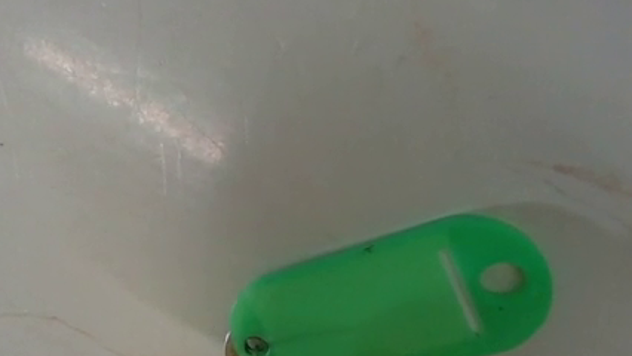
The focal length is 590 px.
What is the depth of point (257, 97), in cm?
8.1
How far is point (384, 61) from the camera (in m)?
0.074
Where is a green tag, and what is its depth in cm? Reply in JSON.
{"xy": [456, 288], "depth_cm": 8.1}
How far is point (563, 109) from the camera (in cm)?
7.0
